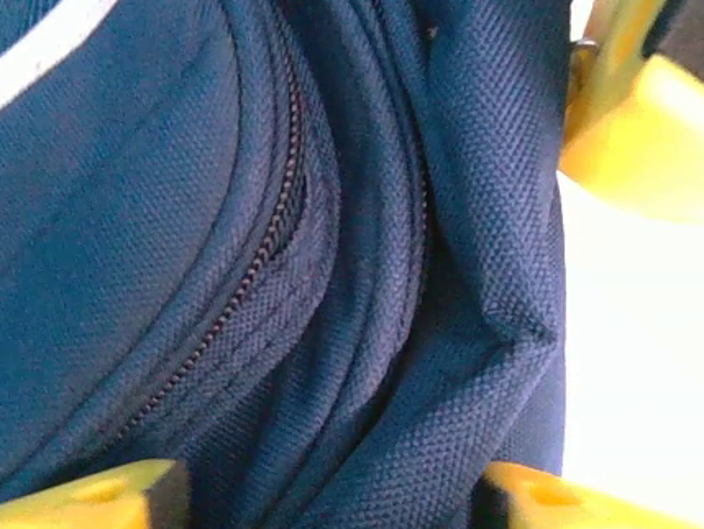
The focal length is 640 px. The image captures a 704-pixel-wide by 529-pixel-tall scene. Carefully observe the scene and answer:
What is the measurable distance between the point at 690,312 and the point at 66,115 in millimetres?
171

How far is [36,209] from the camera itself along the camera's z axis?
0.10m

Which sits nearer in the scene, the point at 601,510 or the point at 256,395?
the point at 601,510

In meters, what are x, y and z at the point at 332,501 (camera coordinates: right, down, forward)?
(-0.003, 0.032, 0.088)

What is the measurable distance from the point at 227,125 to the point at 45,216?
0.03 m

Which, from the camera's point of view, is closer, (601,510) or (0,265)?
(601,510)

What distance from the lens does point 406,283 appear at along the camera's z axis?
9.5cm

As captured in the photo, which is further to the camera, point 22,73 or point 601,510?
point 22,73

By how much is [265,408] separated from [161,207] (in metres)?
0.03

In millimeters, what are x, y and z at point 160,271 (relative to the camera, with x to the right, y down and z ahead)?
(-27, 1, 89)

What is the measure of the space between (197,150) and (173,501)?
50 millimetres

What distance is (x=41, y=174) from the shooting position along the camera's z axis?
0.10m

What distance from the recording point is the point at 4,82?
0.329ft

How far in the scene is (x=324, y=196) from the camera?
99 millimetres

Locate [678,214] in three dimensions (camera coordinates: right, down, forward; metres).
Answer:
(0.045, -0.007, 0.091)

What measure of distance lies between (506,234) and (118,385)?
5.7 cm

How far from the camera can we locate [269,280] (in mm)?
95

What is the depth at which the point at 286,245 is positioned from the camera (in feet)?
0.32

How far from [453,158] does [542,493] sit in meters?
0.04

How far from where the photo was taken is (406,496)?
0.09 metres

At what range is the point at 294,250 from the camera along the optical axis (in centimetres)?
9.6
